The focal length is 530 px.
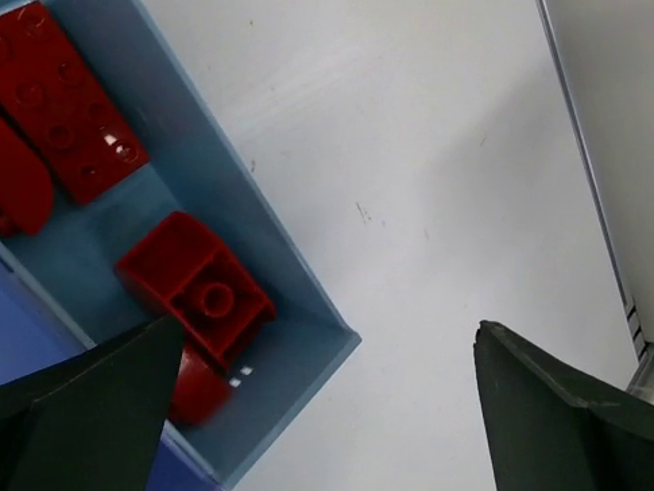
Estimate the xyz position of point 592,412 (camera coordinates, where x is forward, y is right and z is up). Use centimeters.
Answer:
(8.1, 4.2, -2.6)

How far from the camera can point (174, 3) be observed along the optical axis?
9.31 inches

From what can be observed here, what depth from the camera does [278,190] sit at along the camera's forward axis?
0.885 ft

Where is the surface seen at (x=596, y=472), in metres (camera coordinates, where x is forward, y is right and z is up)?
(0.075, 0.040, -0.033)

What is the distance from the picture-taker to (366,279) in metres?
0.31

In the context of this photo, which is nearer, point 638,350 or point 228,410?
point 228,410

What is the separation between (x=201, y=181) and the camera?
20.4 cm

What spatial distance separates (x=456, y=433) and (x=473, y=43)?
0.27 m

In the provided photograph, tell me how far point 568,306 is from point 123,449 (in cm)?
41.9

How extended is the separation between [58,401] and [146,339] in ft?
0.12

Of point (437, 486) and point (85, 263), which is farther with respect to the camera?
point (437, 486)

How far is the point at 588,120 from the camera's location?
0.49 m

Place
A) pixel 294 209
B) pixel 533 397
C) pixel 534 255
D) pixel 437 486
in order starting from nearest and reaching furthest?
pixel 533 397 < pixel 294 209 < pixel 437 486 < pixel 534 255

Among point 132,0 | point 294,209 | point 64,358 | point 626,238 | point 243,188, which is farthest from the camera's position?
point 626,238

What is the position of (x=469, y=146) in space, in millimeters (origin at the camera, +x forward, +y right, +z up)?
(359, 97, 67)

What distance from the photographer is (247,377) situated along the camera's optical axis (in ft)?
0.71

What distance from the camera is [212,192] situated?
20.4cm

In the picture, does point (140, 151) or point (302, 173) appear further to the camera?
point (302, 173)

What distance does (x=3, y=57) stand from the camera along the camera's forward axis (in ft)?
0.58

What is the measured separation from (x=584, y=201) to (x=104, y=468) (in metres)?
0.45

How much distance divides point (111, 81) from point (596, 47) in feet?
1.36

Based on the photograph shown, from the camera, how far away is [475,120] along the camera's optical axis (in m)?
0.36

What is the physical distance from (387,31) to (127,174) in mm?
183
